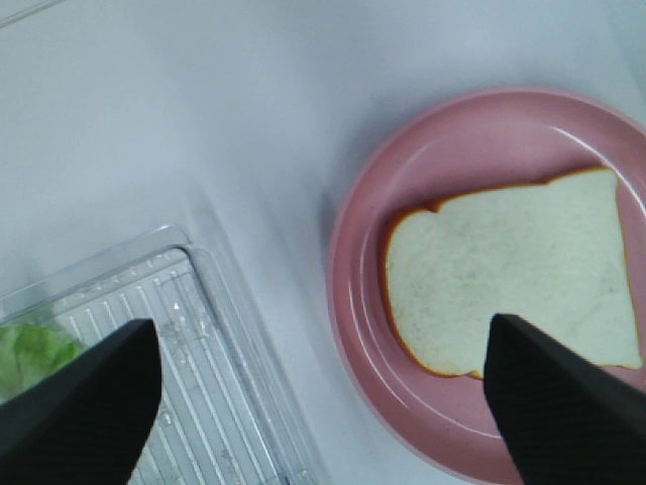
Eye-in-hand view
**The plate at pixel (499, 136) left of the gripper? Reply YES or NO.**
NO

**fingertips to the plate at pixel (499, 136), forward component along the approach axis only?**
7.0 inches

